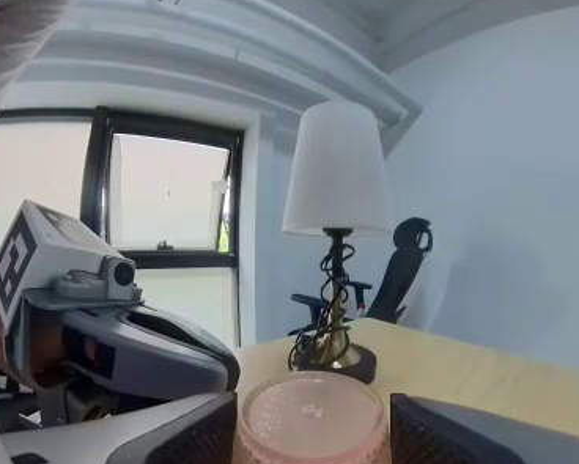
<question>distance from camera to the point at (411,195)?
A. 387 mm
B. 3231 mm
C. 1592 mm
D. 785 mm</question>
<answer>C</answer>
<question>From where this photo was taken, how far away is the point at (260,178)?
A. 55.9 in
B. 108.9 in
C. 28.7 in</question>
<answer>A</answer>
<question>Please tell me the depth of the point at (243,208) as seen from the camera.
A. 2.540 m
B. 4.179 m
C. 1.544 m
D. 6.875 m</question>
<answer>C</answer>
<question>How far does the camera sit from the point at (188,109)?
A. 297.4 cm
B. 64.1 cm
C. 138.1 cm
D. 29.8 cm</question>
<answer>C</answer>
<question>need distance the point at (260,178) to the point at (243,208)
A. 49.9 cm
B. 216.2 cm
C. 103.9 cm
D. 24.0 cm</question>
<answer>D</answer>
